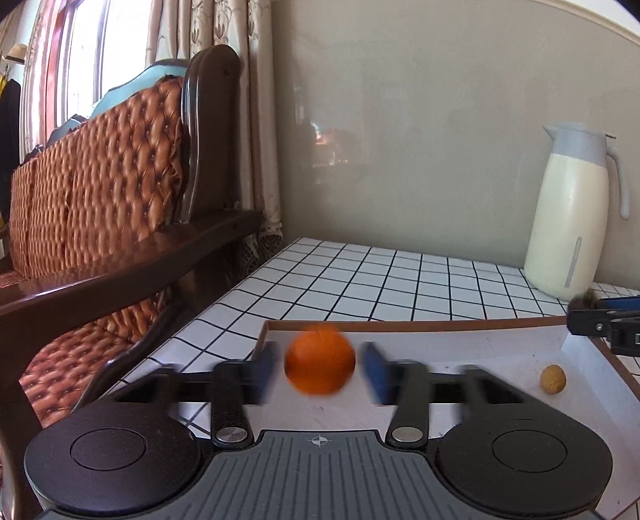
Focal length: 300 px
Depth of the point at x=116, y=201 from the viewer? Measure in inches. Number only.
19.8
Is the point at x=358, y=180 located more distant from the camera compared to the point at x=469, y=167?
yes
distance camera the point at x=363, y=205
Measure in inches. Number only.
22.9
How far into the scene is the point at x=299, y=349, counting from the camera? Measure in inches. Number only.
5.6
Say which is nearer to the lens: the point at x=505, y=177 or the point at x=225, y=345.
point at x=225, y=345
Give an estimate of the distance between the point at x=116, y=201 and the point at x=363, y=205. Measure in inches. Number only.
20.2
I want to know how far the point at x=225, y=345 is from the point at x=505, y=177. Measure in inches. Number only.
21.0
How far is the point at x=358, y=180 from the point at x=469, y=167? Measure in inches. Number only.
8.6
